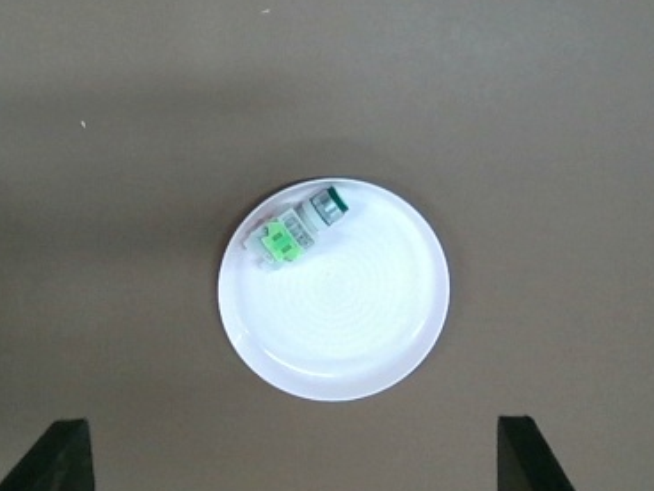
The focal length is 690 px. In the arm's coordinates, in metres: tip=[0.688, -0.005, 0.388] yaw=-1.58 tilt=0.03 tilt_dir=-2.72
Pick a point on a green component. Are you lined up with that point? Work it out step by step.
Green component: pixel (283, 246)
Spot straight below the gripper: (314, 184)
Error right in the image ≈ -0.025 m
Error up in the image ≈ -0.046 m
Image right, in the arm's axes = (cos(yaw), sin(yaw)) = (cos(-1.58), sin(-1.58)) = (-0.009, -1.000)
Image up, in the arm's axes = (-sin(yaw), cos(yaw)) = (1.000, -0.009)
Move = error right × image right + error up × image up = -0.025 × (-0.009, -1.000) + (-0.046) × (1.000, -0.009) = (-0.046, 0.025) m
New position = tip + move = (0.688, -0.005) + (-0.046, 0.025) = (0.642, 0.020) m
Length of the move = √((-0.046)² + 0.025²) = 0.052 m
Lined up (within 0.02 m)? 0.052 ≥ 0.02, so no
